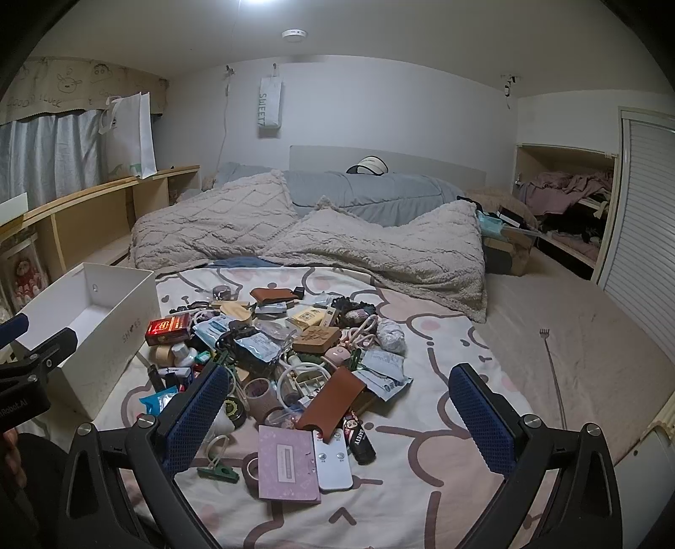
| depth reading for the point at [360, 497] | 9 inches |
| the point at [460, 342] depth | 19 inches |
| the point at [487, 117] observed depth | 44 inches |
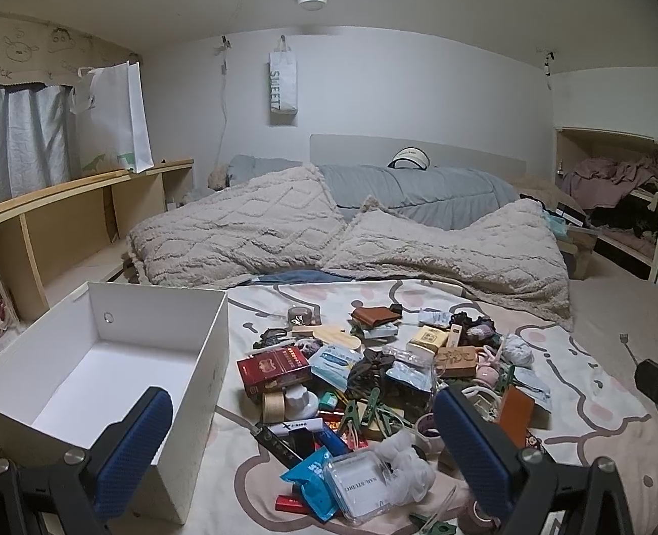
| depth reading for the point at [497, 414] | 13 inches |
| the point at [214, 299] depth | 17 inches |
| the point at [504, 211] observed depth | 34 inches |
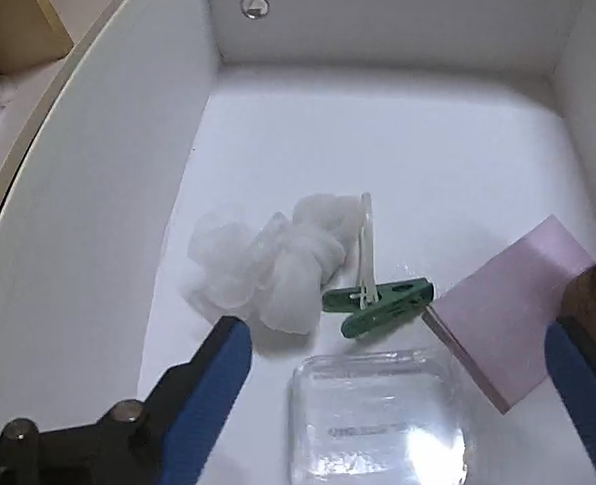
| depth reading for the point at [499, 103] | 10 inches |
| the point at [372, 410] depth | 7 inches |
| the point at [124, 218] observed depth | 8 inches |
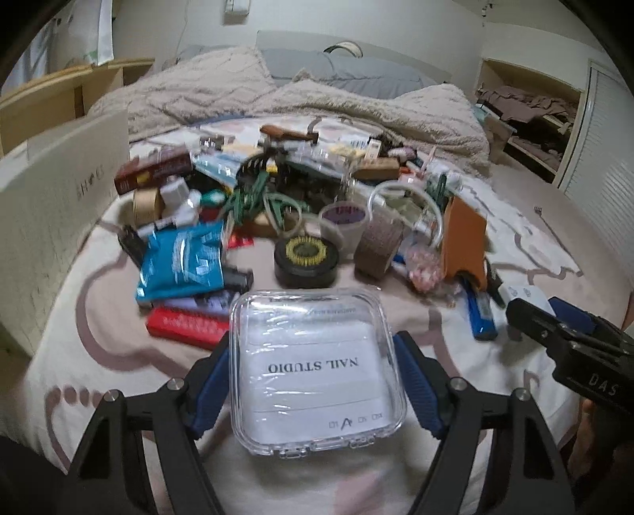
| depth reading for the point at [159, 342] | 5 inches |
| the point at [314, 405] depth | 4 inches |
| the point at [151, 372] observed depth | 4 inches |
